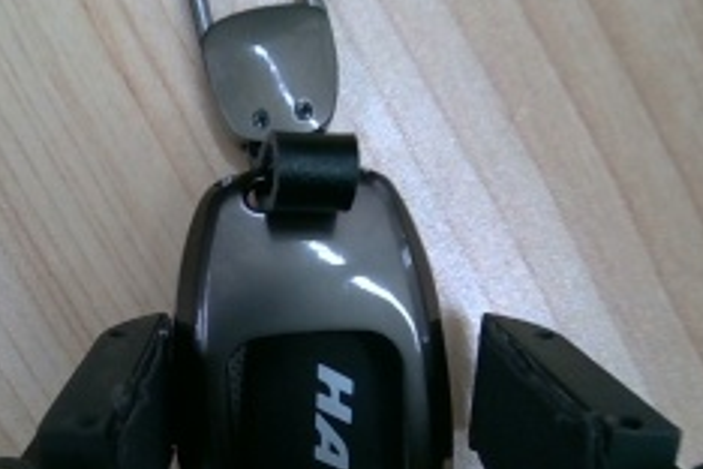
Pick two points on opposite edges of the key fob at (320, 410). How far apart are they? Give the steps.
Real size ≈ 3.4 cm
Opposite edges: (181, 410), (449, 410)
Size in the image = 449 − 181 = 268 px
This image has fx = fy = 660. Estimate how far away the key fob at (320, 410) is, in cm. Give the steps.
Distance = focal length × real size / size in the image = 660 × 3.4 / 268 = 8.4 cm
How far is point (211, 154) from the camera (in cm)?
11.0
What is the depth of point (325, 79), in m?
0.101
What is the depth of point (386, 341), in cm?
8.1
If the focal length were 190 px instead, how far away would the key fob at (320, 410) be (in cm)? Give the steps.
Distance = focal length × real size / size in the image = 190 × 3.4 / 268 = 2.4 cm
